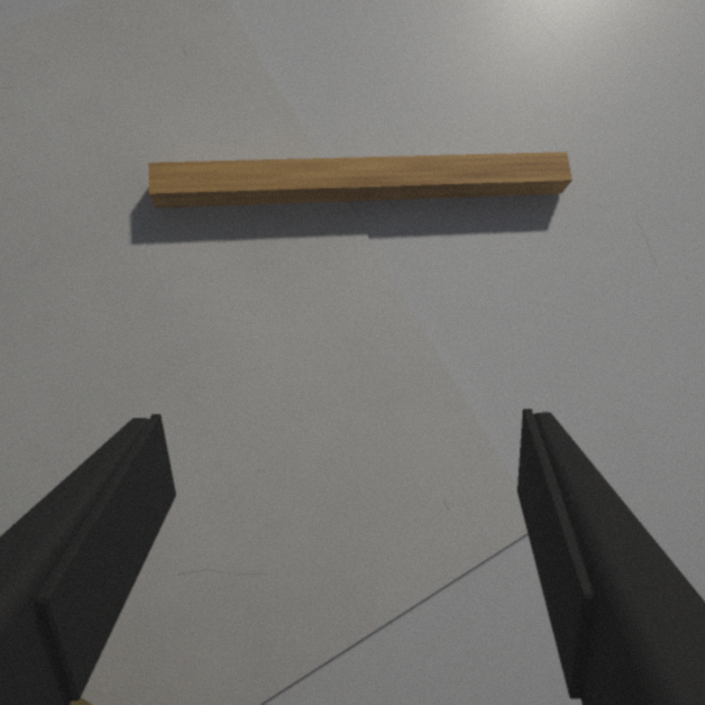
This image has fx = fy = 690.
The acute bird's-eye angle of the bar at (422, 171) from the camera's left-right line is 5 degrees.
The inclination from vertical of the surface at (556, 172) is 90 degrees.
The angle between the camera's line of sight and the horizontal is 75 degrees.
